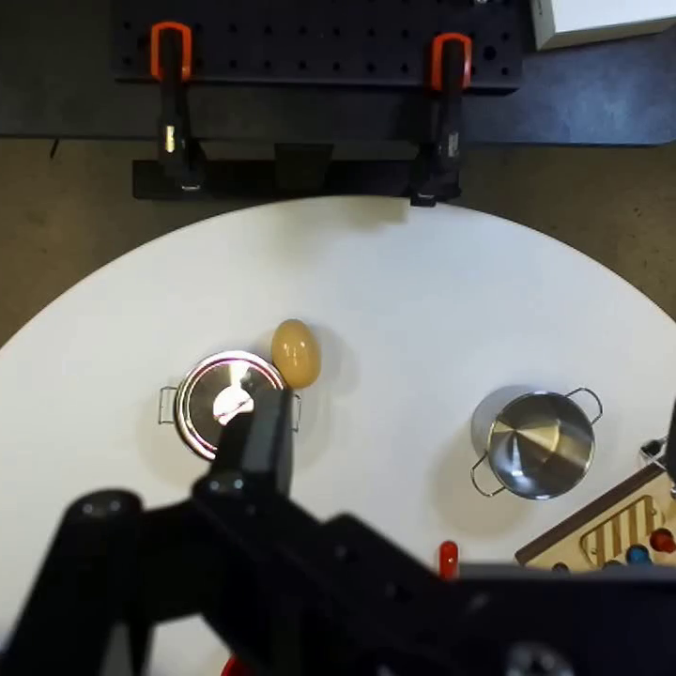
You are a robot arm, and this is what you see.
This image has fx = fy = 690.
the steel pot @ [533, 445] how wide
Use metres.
I'd put it at 0.111 metres.

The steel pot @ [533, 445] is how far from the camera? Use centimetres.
59.9 centimetres.

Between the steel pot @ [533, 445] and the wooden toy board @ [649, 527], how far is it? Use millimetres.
About 163 millimetres, straight-line.

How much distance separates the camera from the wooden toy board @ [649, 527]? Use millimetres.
Roughly 657 millimetres.

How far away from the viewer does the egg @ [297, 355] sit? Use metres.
Approximately 0.602 metres.

